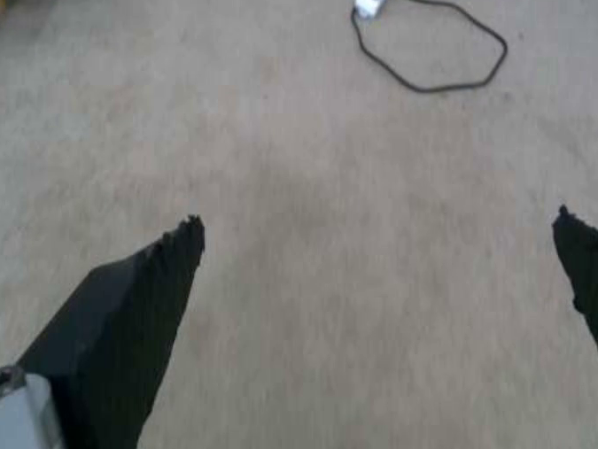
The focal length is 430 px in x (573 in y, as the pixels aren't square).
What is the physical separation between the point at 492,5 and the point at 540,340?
725 millimetres

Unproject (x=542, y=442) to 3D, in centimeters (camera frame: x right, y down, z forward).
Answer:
(26.9, 18.1, 44.8)

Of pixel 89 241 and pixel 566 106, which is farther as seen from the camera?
pixel 566 106

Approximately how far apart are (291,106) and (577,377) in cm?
57.1

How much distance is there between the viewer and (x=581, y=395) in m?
0.471

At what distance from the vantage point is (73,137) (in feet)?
2.649

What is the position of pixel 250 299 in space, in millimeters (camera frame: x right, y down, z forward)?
(-63, 75, 584)

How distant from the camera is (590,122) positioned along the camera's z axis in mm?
747

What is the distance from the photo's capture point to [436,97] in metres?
0.810

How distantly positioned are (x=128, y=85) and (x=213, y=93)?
173 millimetres

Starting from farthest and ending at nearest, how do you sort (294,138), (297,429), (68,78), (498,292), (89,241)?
1. (68,78)
2. (294,138)
3. (89,241)
4. (498,292)
5. (297,429)

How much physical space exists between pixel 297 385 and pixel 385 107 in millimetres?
456

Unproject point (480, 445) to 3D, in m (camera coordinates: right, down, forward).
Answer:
(0.199, 0.183, 0.453)

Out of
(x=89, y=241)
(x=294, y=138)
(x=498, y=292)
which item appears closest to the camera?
(x=498, y=292)

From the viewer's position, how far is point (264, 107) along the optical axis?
826mm

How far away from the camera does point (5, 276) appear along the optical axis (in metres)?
0.636

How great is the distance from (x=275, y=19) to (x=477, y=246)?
0.639m

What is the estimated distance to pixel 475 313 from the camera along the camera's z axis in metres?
0.546

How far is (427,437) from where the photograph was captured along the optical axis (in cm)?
46.3

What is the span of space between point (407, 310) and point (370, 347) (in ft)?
0.218

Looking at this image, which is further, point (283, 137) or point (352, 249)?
point (283, 137)

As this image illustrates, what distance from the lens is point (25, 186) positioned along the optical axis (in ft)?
2.434
